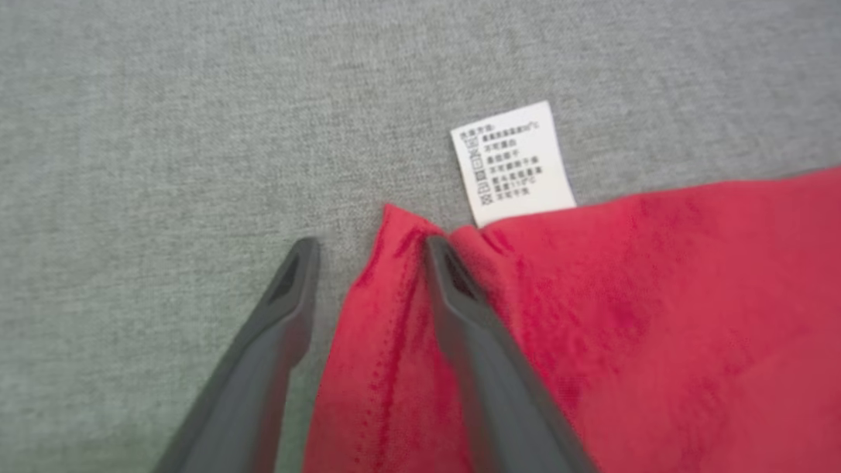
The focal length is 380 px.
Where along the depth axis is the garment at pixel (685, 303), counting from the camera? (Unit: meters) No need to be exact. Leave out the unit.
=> 0.09
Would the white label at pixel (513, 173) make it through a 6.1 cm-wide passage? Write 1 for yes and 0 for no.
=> 1
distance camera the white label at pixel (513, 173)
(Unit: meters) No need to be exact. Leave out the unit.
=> 0.10
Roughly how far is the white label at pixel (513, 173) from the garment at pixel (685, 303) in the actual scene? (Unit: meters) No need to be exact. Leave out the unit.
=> 0.05
